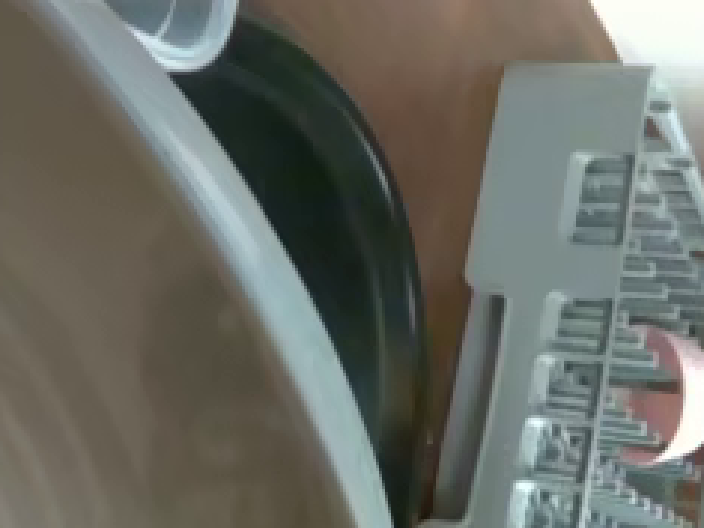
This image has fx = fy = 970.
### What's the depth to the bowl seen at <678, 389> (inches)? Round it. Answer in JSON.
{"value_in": 29}

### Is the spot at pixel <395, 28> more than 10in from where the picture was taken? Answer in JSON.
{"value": true}

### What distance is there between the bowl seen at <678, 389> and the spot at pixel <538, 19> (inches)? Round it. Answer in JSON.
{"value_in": 12}

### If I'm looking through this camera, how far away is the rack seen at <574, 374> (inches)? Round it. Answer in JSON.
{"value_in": 23}

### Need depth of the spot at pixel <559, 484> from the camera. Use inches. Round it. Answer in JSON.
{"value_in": 22}

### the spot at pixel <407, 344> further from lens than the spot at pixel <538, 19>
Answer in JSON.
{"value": false}

